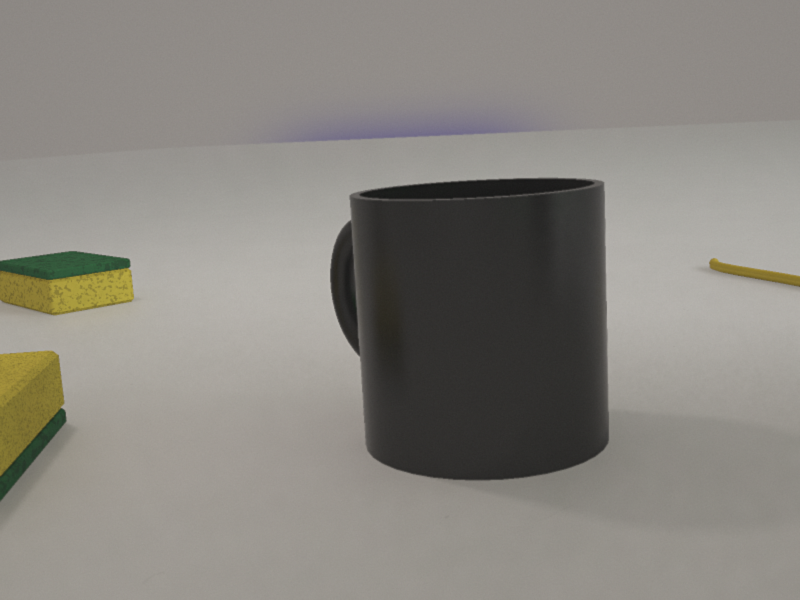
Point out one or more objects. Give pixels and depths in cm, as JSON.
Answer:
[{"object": "sponge", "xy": [66, 282], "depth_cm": 60.3}]

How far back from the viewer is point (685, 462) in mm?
298

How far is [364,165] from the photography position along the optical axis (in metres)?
2.351

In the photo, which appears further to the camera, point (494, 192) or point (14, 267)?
point (14, 267)

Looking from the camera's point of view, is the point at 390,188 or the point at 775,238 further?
the point at 775,238

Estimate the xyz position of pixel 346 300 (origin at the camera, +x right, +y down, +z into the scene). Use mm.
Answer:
(-20, 0, 373)

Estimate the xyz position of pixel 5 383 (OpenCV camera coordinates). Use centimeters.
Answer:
(-12.9, 2.7, 32.3)

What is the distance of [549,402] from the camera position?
291mm

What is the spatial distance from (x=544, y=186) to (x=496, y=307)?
0.077 m

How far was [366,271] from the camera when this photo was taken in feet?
0.993

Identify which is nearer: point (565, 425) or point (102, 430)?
point (565, 425)

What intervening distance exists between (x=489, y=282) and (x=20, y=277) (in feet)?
1.436

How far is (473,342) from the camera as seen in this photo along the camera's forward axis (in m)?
0.285

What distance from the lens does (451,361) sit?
0.287 meters

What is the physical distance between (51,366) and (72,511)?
0.087 meters

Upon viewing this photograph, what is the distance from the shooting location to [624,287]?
0.589m

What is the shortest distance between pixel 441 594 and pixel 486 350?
82mm

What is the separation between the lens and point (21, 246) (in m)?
1.002
